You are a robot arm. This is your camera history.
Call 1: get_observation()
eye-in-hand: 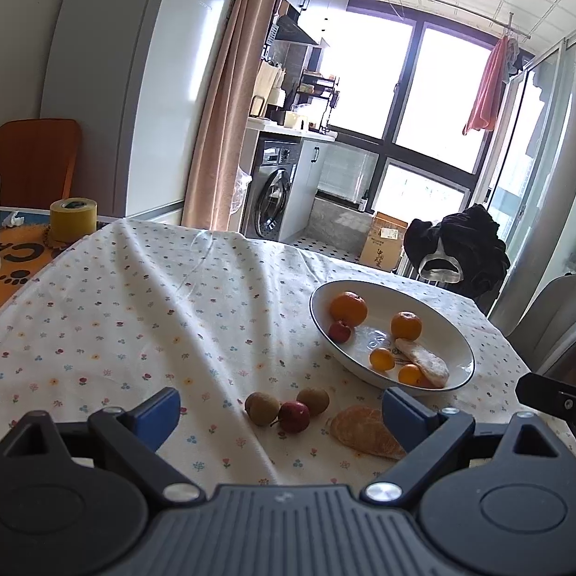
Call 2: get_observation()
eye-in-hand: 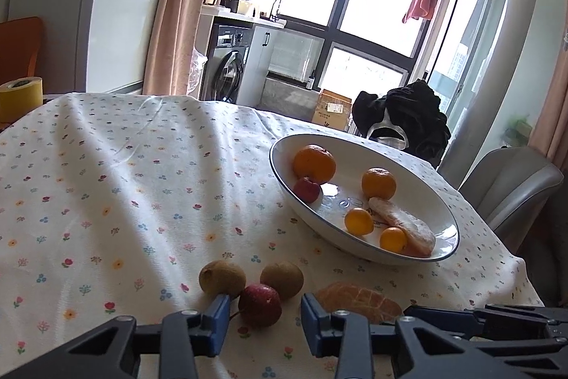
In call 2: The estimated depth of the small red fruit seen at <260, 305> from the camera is 6 inches.
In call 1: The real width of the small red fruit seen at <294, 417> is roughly 1 inch.
